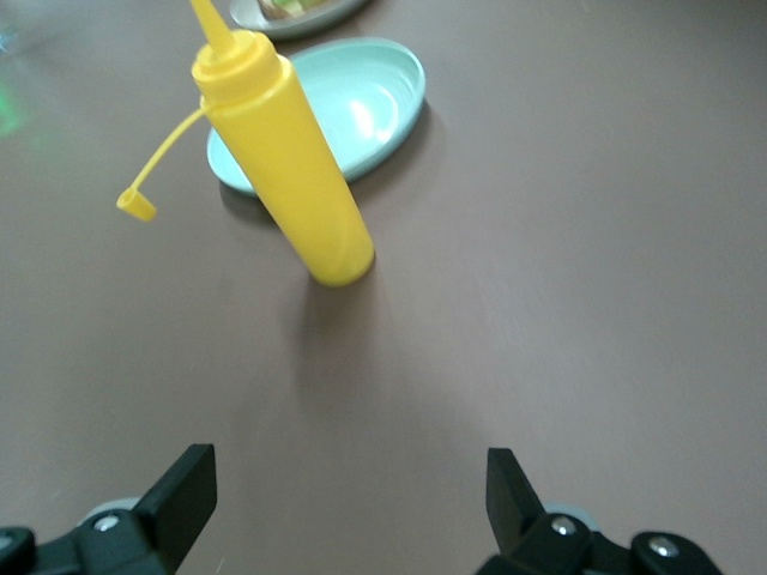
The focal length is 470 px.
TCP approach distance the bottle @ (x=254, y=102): 55 millimetres
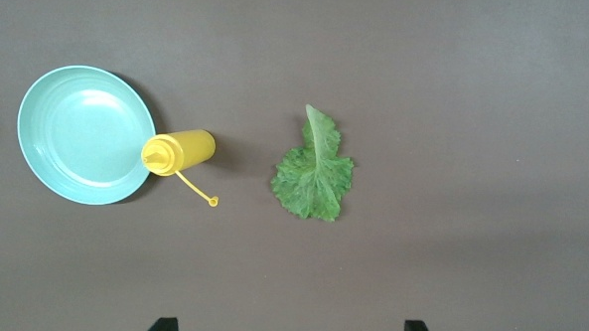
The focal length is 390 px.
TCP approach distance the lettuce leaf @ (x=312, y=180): 409 millimetres
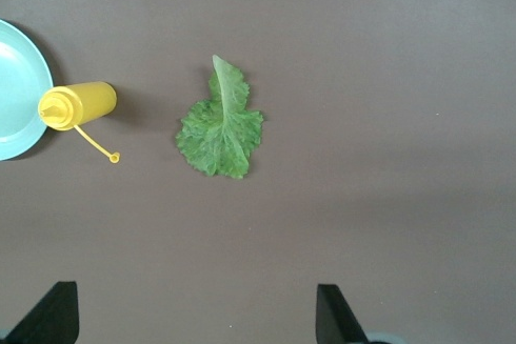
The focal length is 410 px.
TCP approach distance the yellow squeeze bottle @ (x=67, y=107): 275 millimetres
